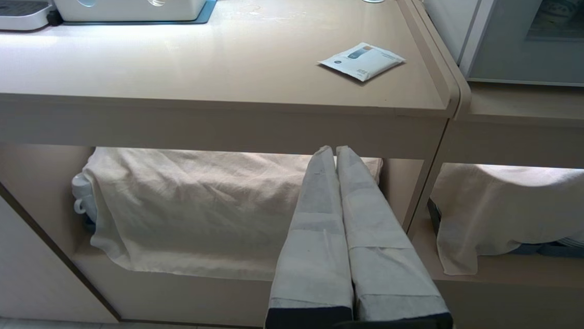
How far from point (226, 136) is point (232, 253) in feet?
1.385

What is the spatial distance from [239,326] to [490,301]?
77.7 cm

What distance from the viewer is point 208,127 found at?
54.0 cm

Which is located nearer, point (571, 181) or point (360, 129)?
point (360, 129)

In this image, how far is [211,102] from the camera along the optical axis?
19.97 inches

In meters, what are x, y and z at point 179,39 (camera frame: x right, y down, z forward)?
(-0.218, -0.242, 0.675)

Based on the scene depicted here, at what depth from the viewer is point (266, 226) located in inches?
32.97

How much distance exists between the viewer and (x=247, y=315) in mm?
1046

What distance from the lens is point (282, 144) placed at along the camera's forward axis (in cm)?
55.3

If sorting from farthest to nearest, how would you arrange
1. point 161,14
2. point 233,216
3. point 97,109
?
1. point 233,216
2. point 161,14
3. point 97,109

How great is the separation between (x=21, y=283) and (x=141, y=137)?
2.514ft

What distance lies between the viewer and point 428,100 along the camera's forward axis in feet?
1.642

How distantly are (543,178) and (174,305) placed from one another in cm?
105.4

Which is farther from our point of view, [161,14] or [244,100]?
[161,14]

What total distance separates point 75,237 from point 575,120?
1.096 m

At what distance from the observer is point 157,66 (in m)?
0.589

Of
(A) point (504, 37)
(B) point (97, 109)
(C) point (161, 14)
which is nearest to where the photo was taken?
(A) point (504, 37)

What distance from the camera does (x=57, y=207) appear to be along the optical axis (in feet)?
2.719

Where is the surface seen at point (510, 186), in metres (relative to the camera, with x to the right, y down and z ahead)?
(0.486, 0.048, 0.731)

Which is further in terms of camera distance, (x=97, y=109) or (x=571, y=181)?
(x=571, y=181)

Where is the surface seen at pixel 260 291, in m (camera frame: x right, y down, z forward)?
(-0.086, 0.350, 0.920)

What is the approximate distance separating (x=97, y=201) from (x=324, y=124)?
2.129 feet

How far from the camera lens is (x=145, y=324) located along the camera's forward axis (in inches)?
45.21
